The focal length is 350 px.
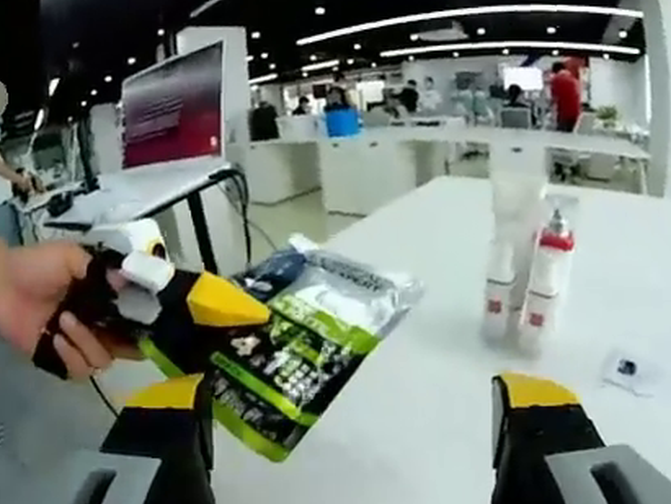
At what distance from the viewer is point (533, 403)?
8.2 cm

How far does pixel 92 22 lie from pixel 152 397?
4.858 metres

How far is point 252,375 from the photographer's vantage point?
6.57 inches

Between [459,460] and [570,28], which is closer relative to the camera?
[459,460]

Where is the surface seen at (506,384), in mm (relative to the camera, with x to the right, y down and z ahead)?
(53, 43, 94)

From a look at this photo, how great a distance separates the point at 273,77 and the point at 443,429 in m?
5.852

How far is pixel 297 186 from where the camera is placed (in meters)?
3.994

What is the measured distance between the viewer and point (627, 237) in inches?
21.81

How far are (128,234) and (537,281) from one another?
0.363 metres

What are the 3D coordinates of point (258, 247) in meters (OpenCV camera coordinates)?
(-0.621, -0.036, 2.754)

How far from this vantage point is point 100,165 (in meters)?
4.346

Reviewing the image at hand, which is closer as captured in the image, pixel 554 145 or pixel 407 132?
pixel 554 145

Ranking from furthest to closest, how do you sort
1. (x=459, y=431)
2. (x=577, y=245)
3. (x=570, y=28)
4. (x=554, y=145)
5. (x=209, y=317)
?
(x=570, y=28) → (x=554, y=145) → (x=577, y=245) → (x=459, y=431) → (x=209, y=317)

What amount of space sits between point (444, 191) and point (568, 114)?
321.8 centimetres

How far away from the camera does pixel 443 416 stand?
0.278 metres

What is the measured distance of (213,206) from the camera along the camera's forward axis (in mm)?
1977

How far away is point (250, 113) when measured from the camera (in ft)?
11.837

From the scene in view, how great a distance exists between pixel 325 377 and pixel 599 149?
275.2 cm

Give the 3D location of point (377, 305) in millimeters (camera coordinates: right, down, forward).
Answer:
(26, 33, 209)

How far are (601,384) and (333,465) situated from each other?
0.904 ft

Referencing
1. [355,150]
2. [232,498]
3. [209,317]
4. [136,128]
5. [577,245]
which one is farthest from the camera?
[355,150]

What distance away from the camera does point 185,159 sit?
604 mm

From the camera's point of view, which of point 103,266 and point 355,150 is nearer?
point 103,266
